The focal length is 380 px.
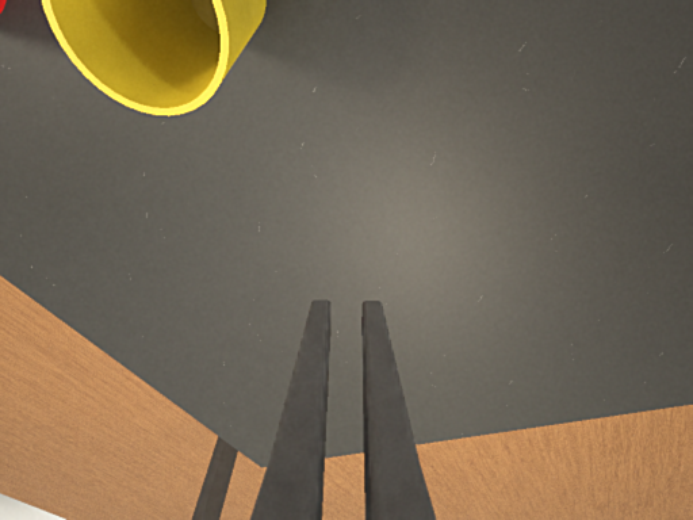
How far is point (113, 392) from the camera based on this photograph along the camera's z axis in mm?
2196

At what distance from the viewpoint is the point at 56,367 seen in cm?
206.6

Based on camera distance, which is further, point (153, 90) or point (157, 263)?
point (157, 263)

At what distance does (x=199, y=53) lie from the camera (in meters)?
0.209

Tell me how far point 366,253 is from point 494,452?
256.1 centimetres

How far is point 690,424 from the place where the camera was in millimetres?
2055

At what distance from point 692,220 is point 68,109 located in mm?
487

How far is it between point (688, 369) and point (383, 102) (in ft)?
1.493

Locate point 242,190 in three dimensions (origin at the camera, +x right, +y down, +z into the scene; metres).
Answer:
(-0.085, -0.057, 0.312)

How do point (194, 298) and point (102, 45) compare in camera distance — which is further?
point (194, 298)

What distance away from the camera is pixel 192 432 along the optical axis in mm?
2467

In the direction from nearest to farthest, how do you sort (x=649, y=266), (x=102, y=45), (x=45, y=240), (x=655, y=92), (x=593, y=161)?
(x=102, y=45) → (x=655, y=92) → (x=593, y=161) → (x=649, y=266) → (x=45, y=240)

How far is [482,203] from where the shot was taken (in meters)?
0.307

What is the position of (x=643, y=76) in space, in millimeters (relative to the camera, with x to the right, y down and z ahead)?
(189, -116, 241)

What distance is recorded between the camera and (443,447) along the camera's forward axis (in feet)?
7.855

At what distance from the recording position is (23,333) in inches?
74.22

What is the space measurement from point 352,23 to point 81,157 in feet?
0.766
